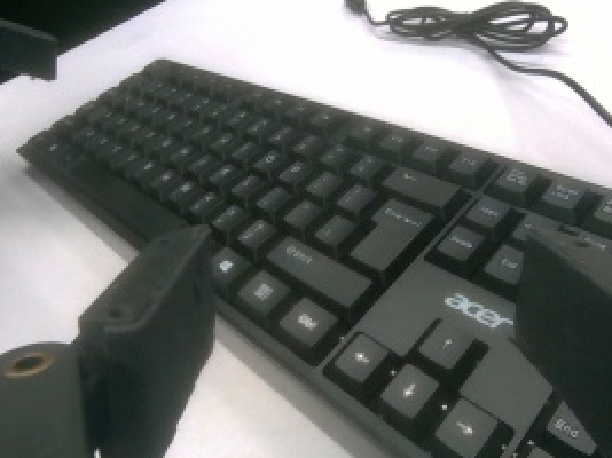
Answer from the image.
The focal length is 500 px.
keyboard (x, y) - x=317, y=191
